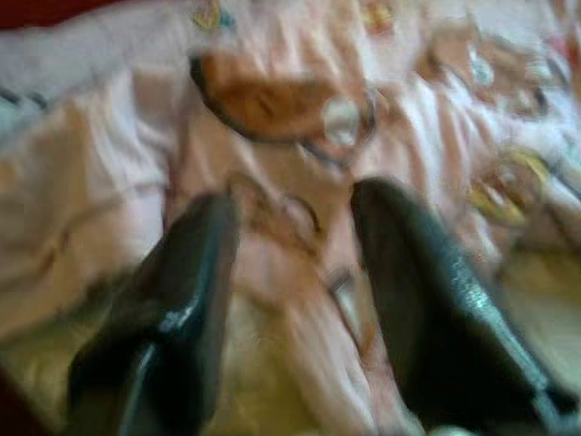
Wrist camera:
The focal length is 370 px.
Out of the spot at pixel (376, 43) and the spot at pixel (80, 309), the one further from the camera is the spot at pixel (376, 43).
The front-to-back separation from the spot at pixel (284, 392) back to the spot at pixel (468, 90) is twenty centimetres.
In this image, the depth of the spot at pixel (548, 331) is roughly twenty-nine centimetres.
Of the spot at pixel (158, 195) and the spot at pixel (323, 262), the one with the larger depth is the spot at pixel (158, 195).
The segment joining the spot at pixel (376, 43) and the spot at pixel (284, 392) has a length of forty-nine centimetres.
